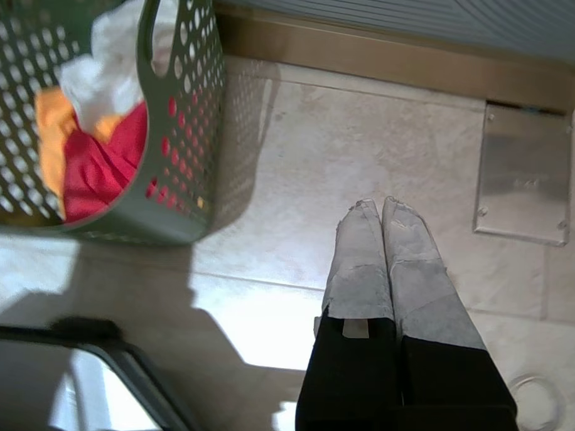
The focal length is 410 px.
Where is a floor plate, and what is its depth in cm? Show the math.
Location: (524, 175)
Edge pixels: (518, 238), (534, 111)
Apparent size = √((534 − 518)² + (238 − 111)²) = 128 px
Real size ≈ 23.1 cm
Distance from the camera = focal length × real size / apparent size = 410 × 23.1 / 128 = 74.0 cm
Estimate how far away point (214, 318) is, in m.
0.633
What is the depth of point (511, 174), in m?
0.696
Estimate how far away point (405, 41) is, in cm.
61.6
